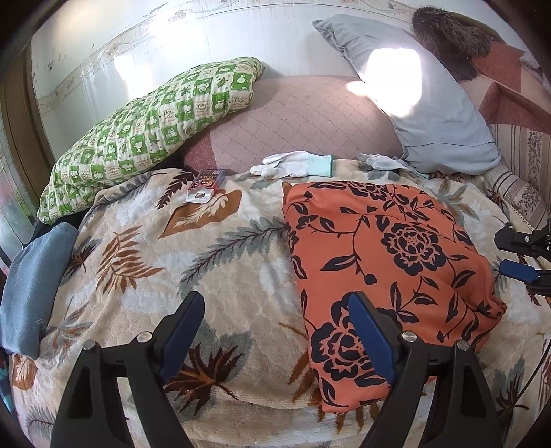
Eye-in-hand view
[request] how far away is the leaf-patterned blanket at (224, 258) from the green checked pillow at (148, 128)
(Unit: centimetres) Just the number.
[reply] 31.4
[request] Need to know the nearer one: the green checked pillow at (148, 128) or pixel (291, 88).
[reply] green checked pillow at (148, 128)
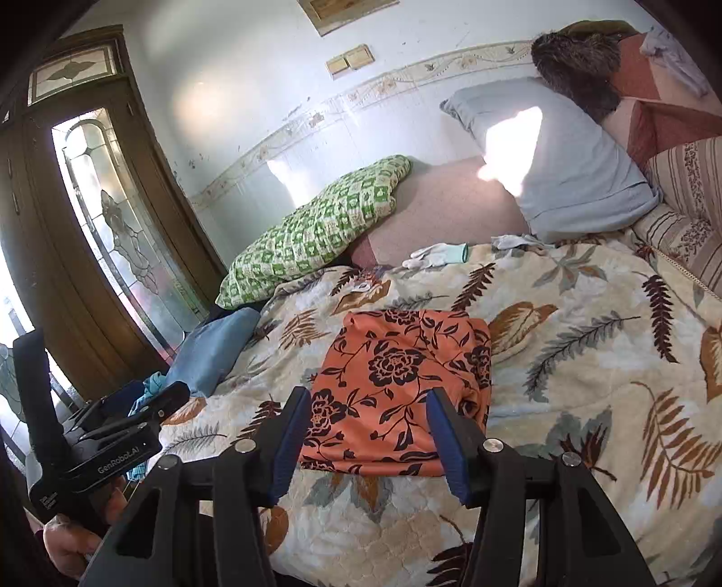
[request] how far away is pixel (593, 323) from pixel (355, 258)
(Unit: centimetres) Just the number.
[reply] 65.5
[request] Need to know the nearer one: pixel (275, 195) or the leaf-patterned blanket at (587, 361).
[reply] leaf-patterned blanket at (587, 361)
